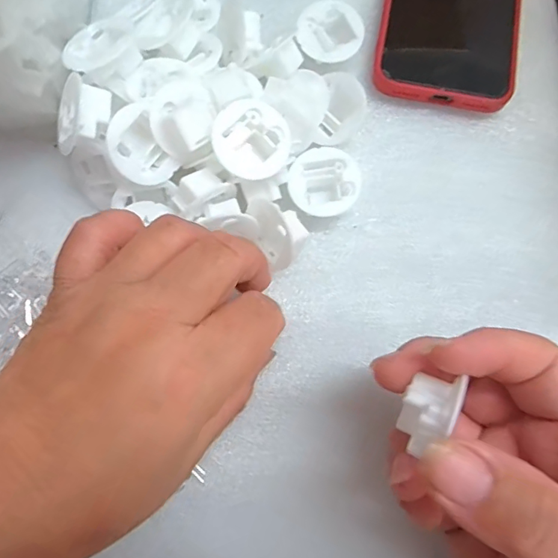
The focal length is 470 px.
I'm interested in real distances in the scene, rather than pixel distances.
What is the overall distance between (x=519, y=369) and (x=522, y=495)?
0.142ft

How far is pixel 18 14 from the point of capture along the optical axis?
0.567 feet

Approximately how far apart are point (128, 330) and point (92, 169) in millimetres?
104

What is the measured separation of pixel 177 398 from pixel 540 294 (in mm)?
175

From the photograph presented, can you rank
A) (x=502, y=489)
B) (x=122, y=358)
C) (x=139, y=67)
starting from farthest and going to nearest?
(x=139, y=67) > (x=122, y=358) > (x=502, y=489)

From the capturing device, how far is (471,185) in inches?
9.19

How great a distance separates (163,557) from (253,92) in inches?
8.05

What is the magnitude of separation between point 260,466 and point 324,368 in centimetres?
5.2

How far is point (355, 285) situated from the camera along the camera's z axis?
0.223m

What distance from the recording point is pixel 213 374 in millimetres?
149

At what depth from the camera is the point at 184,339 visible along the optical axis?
148 mm

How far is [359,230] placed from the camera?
0.228m

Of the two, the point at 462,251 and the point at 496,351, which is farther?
the point at 462,251

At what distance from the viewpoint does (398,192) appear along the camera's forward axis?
0.765 ft

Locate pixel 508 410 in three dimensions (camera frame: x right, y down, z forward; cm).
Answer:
(8.1, 4.7, 16.7)

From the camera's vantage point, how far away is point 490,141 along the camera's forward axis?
23.8cm

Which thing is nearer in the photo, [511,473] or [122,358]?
[511,473]

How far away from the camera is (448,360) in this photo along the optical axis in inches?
5.79

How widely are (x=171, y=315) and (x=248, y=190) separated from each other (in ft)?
0.268

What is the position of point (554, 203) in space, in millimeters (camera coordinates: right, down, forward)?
(134, -37, 230)

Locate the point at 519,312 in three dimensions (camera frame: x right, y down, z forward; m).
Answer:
(0.112, 0.016, 0.220)

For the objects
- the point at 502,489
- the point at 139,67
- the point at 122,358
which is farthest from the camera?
the point at 139,67

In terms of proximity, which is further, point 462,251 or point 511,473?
point 462,251
